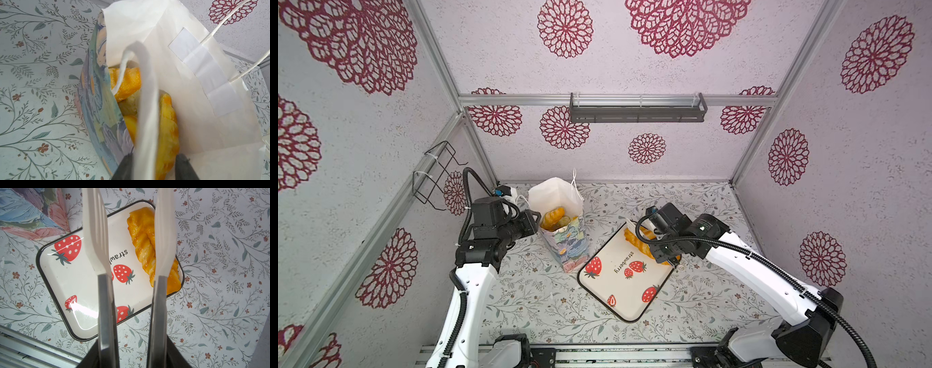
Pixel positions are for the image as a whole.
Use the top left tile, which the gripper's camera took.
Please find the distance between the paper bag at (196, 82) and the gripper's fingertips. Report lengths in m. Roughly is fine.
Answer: 0.17 m
